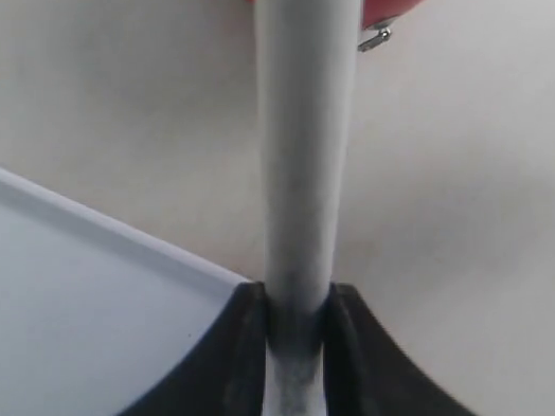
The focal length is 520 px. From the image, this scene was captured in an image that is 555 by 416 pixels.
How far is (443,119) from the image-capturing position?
1.029ft

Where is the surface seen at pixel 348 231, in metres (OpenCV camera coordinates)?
(0.043, 0.014, 0.314)

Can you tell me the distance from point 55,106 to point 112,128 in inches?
1.28

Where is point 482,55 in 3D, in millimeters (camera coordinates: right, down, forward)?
(125, -93, 313)

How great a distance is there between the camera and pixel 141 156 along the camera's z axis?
29.9cm

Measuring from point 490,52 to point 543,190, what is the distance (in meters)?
0.092

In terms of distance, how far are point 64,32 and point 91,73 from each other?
0.026 m

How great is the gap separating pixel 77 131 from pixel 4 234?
0.069 m

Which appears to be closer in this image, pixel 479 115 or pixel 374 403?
pixel 374 403

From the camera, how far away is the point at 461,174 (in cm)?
31.7

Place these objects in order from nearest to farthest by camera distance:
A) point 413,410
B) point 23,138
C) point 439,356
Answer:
point 413,410, point 23,138, point 439,356

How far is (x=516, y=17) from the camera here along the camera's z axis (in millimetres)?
313

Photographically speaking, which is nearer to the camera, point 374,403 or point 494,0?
point 374,403

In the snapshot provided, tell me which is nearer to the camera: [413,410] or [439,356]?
[413,410]

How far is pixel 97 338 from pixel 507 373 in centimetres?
24.8

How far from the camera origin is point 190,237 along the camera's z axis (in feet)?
0.999

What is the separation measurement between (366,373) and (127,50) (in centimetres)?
26.2

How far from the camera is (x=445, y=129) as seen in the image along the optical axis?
0.314 m

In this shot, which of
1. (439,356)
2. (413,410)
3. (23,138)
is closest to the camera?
(413,410)

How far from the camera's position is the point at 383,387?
0.252 ft

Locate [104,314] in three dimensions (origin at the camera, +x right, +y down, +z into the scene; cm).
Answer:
(-9.8, 6.0, 30.4)

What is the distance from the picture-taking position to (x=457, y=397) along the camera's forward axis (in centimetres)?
32.8

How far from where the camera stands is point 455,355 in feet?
1.068
